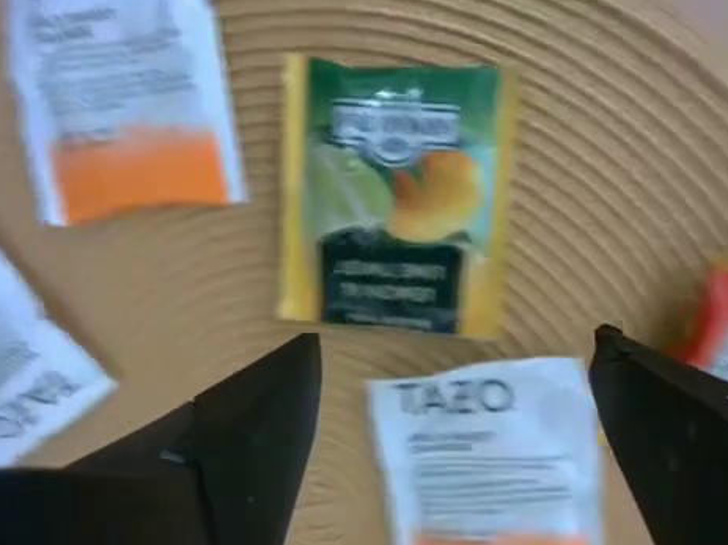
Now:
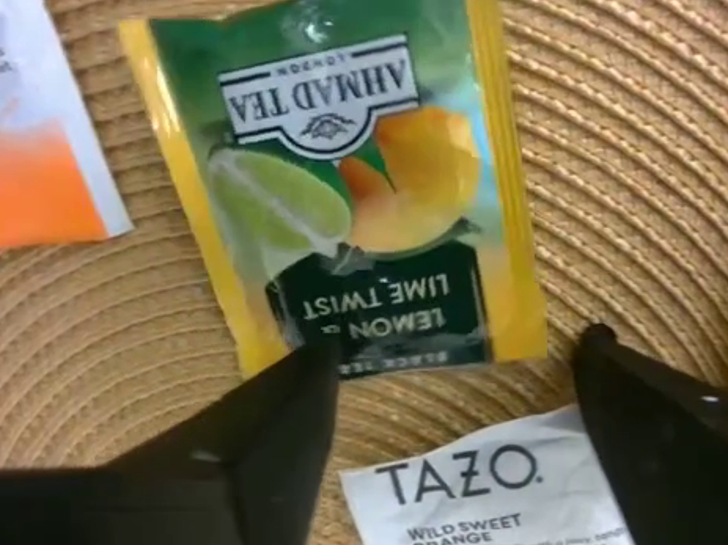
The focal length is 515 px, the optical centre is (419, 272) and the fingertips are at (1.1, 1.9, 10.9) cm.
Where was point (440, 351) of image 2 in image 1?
[426, 319]
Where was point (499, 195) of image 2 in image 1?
[488, 220]
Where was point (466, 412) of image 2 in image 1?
[451, 353]
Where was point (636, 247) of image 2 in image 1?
[574, 264]
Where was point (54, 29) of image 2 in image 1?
[224, 64]
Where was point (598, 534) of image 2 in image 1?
[550, 456]
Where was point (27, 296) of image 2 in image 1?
[165, 239]
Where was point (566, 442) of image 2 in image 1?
[536, 383]
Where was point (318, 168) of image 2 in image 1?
[380, 170]
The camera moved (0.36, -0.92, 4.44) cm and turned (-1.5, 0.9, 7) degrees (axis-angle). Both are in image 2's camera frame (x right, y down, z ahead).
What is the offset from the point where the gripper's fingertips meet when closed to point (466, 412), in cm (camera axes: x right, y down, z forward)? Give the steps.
Match in image 1: (451, 353)
Lens distortion: small
With the camera's turn undone = (451, 353) rotated by (1.5, -0.9, -7) degrees = (452, 335)
Shift in y = 335 - 412 = -77 px
Pixels from centre = 335 - 272 = 63 px
Depth = (focal length · move down - pixels from centre · move ahead) / shift = (515 · (-0.92) - 63 · 4.44) / (-77) = (-473.8 - 279.72) / (-77) = -753.52 / (-77) = 9.8 cm
Right of the camera = (x - centre x) · depth / focal length = (466 - 419) · 9.8 / 515 = 0.9 cm
Down from the camera = (y - centre y) · depth / focal length = (412 - 272) · 9.8 / 515 = 2.7 cm
Offset = (right, down, depth) - fingertips = (0.9, 2.7, 9.8) - (1.1, 1.9, 10.9) = (-0.2, 0.8, -1.1) cm
Between the fingers? yes
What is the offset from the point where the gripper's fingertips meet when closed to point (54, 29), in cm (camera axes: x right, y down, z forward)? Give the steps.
Match in image 1: (224, 64)
Lens distortion: small
With the camera's turn undone = (224, 64) rotated by (1.5, -0.9, -7) degrees = (187, 73)
Shift in x = 187 - 54 = 133 px
Pixels from centre = 187 - 419 = -232 px
Depth = (focal length · move right - pixels from centre · move ahead) / shift = (515 · 0.36 - (-232) · 4.44) / 133 = (185.4 - (-1030.08)) / 133 = 1215.48 / 133 = 9.1 cm
Right of the camera = (x - centre x) · depth / focal length = (54 - 419) · 9.1 / 515 = -6.4 cm
Down from the camera = (y - centre y) · depth / focal length = (29 - 272) · 9.1 / 515 = -4.3 cm
Offset = (right, down, depth) - fingertips = (-6.4, -4.3, 9.1) - (1.1, 1.9, 10.9) = (-7.5, -6.2, -1.8) cm
Between the fingers? no
